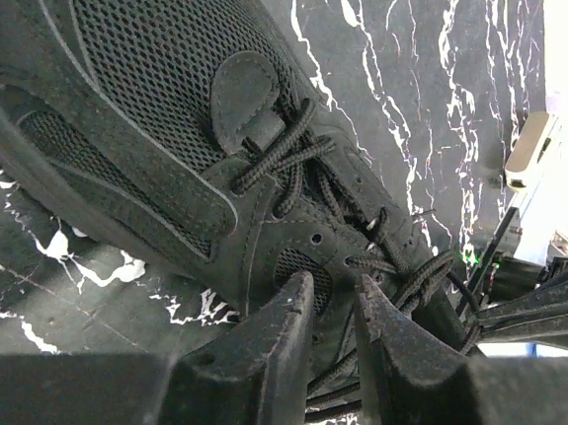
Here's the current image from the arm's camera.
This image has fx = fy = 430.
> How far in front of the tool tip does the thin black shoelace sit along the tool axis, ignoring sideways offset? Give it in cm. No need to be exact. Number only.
2
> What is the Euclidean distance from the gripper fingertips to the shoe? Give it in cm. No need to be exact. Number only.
8
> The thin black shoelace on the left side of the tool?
Yes
